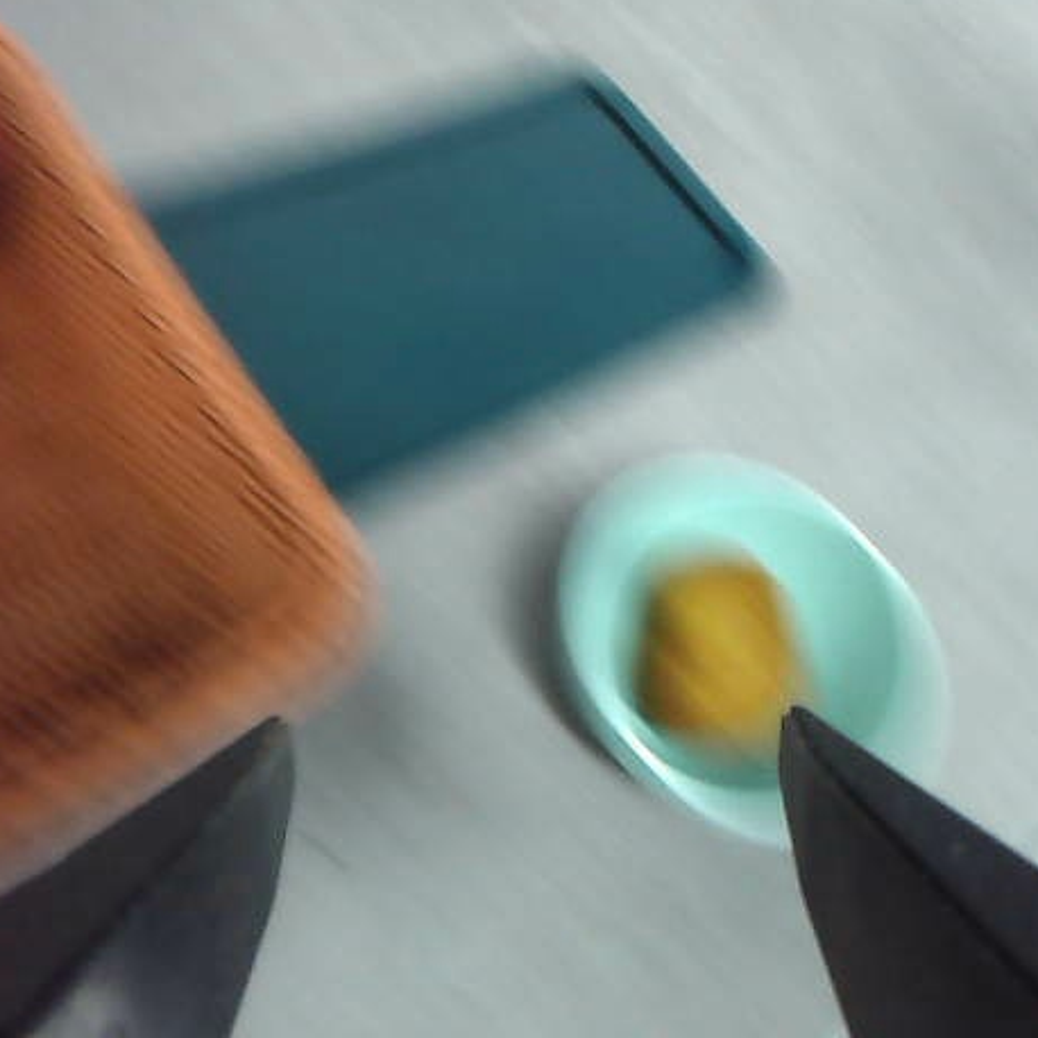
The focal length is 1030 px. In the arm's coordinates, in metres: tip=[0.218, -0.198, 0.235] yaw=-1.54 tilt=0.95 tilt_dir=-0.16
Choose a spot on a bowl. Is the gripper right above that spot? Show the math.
Bowl: at (873, 606)
Where the gripper would land: (362, 988)
Error right in the picture ≈ 0.159 m
Error up in the picture ≈ 0.117 m
Picture right, in the arm's axes = (cos(yaw), sin(yaw)) = (cos(-1.54), sin(-1.54)) = (0.031, -1.000)
Picture up, in the arm's axes = (-sin(yaw), cos(yaw)) = (1.000, 0.031)
Move = error right × picture right + error up × picture up = 0.159 × (0.031, -1.000) + 0.117 × (1.000, 0.031) = (0.122, -0.155) m
Goal = tip + move = (0.218, -0.198) + (0.122, -0.155) = (0.340, -0.353) m
Distance to move = √(0.122² + (-0.155)²) = 0.197 m
Lined up (within 0.02 m)? 0.197 ≥ 0.02, so no
